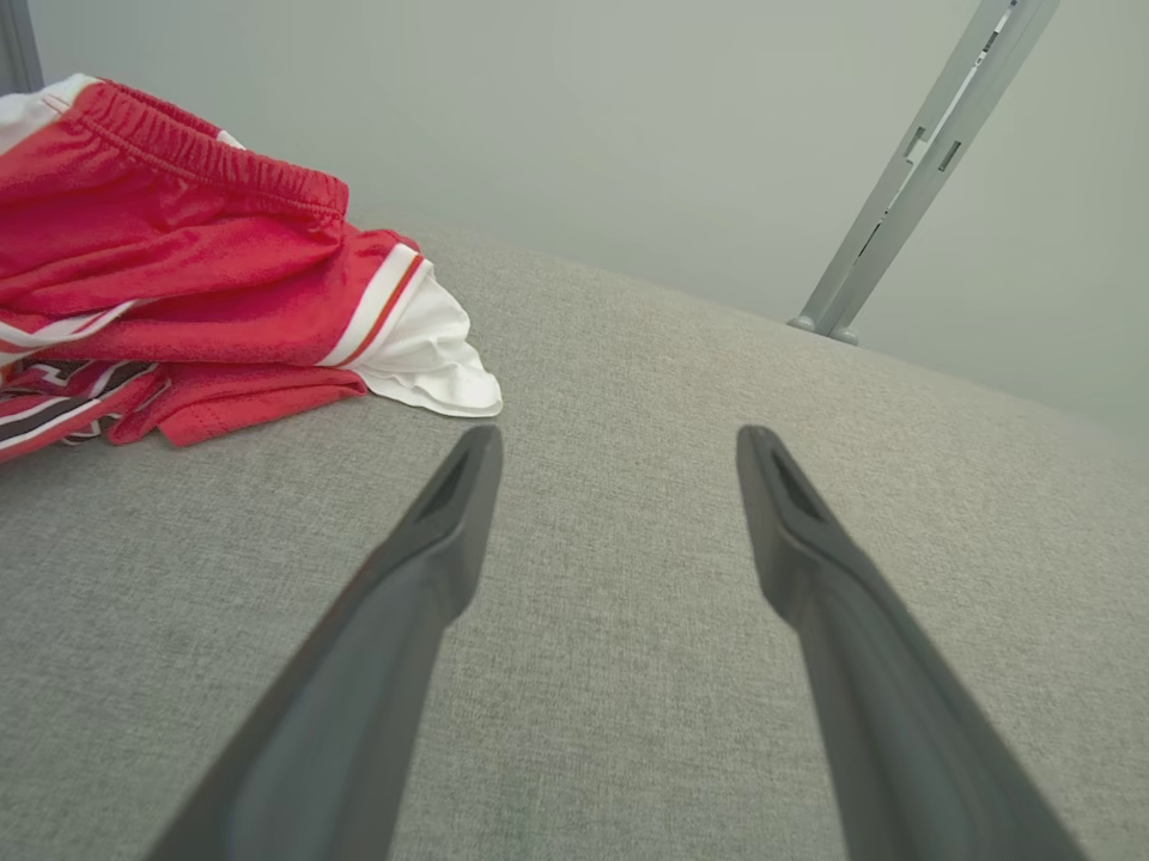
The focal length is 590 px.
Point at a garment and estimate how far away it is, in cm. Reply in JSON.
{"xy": [111, 300], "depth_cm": 19.7}
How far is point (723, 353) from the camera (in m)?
0.388
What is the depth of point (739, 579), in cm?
24.7
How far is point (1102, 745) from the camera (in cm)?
23.9
